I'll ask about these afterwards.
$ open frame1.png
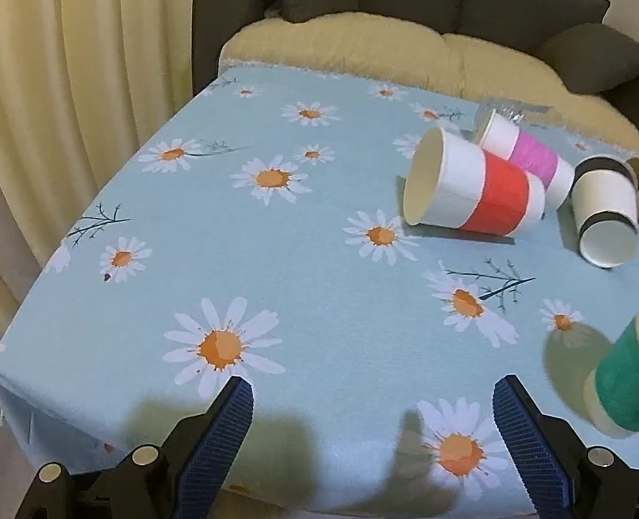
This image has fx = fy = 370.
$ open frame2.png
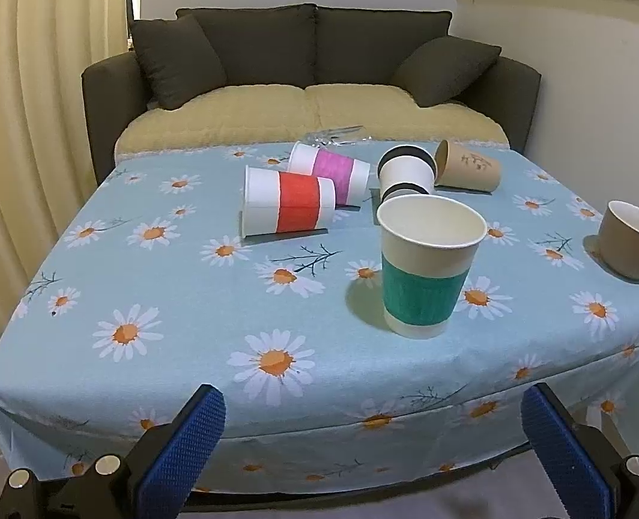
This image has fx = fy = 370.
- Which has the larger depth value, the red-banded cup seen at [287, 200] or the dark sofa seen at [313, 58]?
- The dark sofa.
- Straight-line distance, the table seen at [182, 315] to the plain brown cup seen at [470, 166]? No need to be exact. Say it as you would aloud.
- Forty centimetres.
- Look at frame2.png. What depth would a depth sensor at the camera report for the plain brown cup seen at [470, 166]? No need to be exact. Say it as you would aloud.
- Forty-six centimetres.
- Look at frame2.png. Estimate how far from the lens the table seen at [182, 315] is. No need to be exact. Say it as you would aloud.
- Twenty-nine centimetres.
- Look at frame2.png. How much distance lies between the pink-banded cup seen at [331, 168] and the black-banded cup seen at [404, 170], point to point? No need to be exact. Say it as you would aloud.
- Eight centimetres.
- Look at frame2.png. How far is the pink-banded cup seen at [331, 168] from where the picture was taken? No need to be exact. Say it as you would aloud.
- Forty-one centimetres.
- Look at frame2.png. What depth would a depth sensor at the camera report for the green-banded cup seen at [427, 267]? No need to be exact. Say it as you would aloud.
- Twenty-two centimetres.
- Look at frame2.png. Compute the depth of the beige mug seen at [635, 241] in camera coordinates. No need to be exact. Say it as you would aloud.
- Thirty centimetres.
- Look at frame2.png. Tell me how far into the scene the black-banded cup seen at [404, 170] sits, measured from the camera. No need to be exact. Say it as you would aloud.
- Thirty-nine centimetres.
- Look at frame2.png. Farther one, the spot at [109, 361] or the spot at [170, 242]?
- The spot at [170, 242].
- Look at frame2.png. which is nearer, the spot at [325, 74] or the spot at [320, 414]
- The spot at [320, 414].
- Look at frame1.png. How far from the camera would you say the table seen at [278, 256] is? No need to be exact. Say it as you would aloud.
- Twenty-four centimetres.
